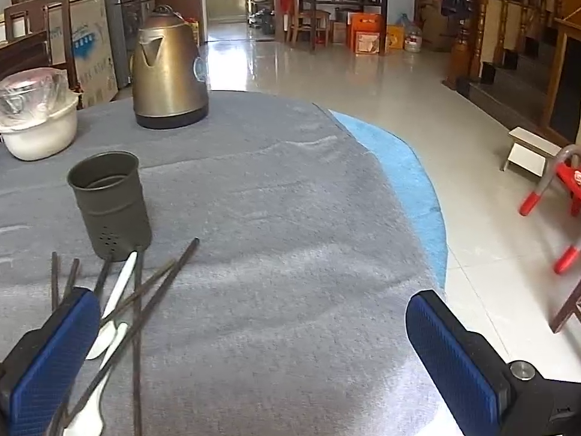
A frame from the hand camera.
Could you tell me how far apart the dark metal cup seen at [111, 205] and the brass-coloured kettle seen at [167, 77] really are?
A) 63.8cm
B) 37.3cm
B

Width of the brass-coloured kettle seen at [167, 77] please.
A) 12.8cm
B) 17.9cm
A

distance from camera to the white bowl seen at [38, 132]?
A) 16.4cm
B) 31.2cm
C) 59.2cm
C

